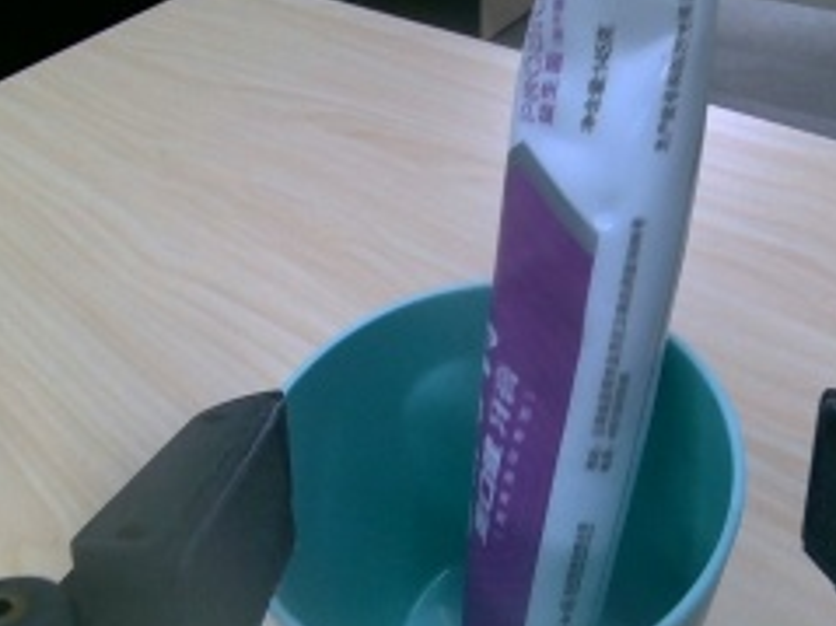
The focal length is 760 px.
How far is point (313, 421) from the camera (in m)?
0.155
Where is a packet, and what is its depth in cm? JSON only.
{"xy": [620, 43], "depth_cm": 10.8}
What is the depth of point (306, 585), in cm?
15.9
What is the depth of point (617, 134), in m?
0.112
